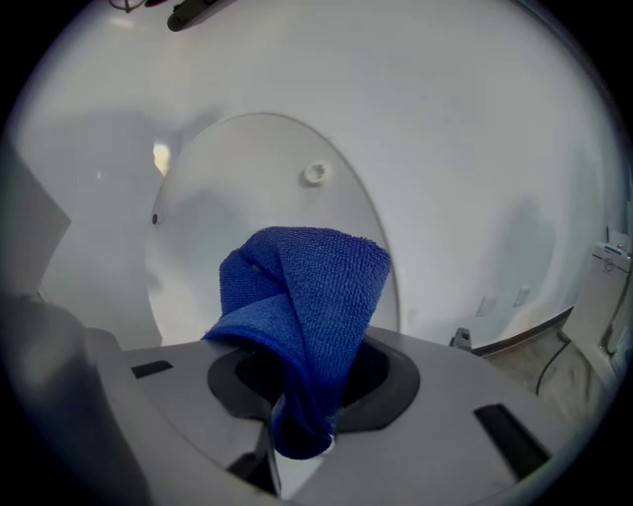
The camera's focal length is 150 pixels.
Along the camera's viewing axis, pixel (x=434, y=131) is 27.9 centimeters out.
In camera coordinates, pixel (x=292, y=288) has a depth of 8.3 centimeters.
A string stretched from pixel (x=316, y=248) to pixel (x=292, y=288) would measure 2.7 centimeters.
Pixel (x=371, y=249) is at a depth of 7.6 centimeters.
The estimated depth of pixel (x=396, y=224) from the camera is 30.1 centimeters.
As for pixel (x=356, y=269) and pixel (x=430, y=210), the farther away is pixel (x=430, y=210).
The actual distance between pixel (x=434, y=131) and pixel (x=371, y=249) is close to 47.9 centimeters.
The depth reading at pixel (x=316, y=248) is 8.4 centimeters.
